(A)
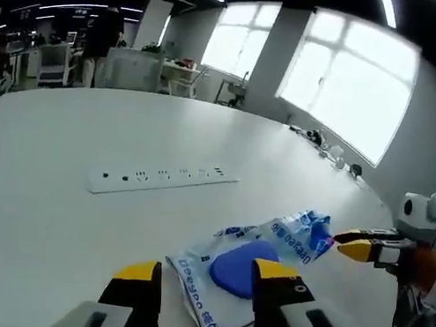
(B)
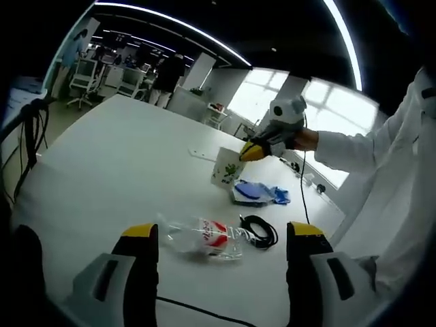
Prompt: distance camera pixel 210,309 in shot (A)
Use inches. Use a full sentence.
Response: Seen from the camera, pixel 210,309 in shot (A) lies at a depth of 5.9 in.

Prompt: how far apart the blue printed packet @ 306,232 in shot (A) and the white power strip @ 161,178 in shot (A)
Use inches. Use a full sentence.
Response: Going straight from the blue printed packet @ 306,232 in shot (A) to the white power strip @ 161,178 in shot (A) covers 10.6 in.

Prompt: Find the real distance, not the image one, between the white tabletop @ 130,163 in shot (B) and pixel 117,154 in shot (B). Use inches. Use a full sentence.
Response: The straight-line distance between the white tabletop @ 130,163 in shot (B) and pixel 117,154 in shot (B) is 1.9 in.

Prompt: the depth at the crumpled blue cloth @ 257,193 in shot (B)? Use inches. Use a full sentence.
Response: The z-distance from the camera to the crumpled blue cloth @ 257,193 in shot (B) is 19.3 in.

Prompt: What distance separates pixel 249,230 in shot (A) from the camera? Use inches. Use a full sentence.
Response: The distance from the camera to pixel 249,230 in shot (A) is 10.7 in.

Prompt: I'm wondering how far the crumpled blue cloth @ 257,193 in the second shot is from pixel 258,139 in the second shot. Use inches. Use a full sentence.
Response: A straight line from pixel 258,139 in the second shot to the crumpled blue cloth @ 257,193 in the second shot would be 9.7 in long.

